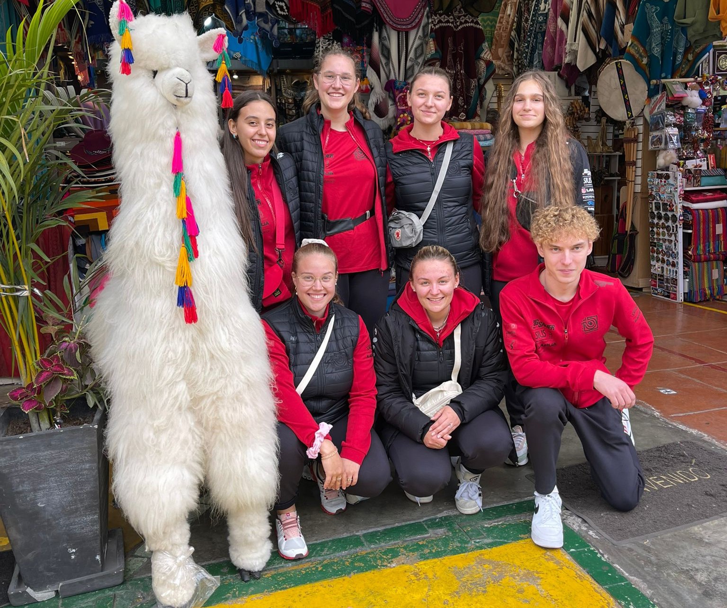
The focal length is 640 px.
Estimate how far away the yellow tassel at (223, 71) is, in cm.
214.5
